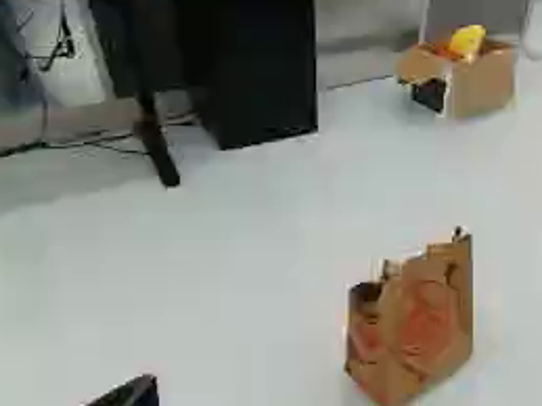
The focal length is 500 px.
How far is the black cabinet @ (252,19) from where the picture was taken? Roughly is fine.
Estimated at 78 in.
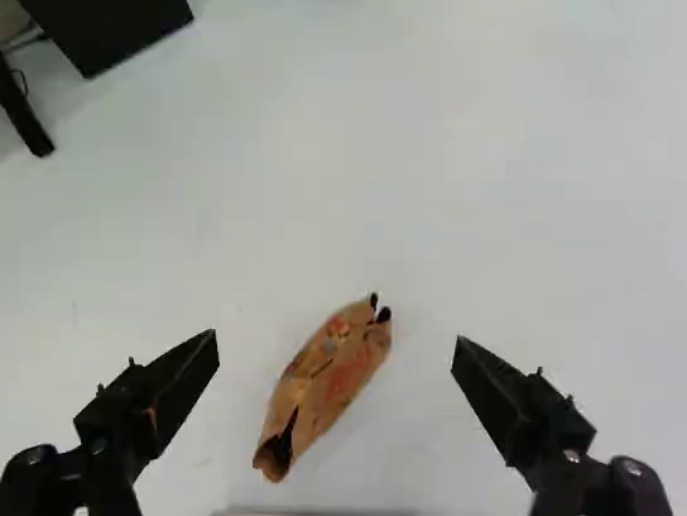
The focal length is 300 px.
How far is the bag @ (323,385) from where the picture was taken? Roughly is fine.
Estimated at 22 in.
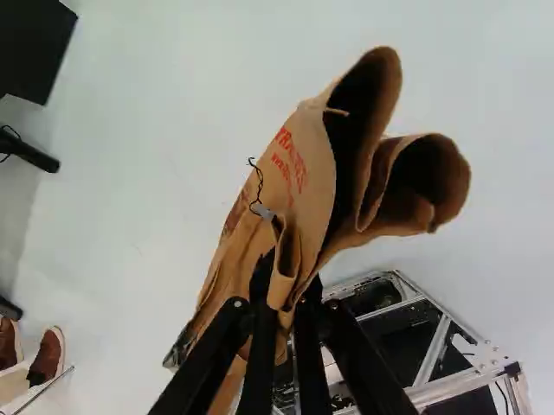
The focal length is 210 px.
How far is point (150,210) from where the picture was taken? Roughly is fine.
Estimated at 37 in.
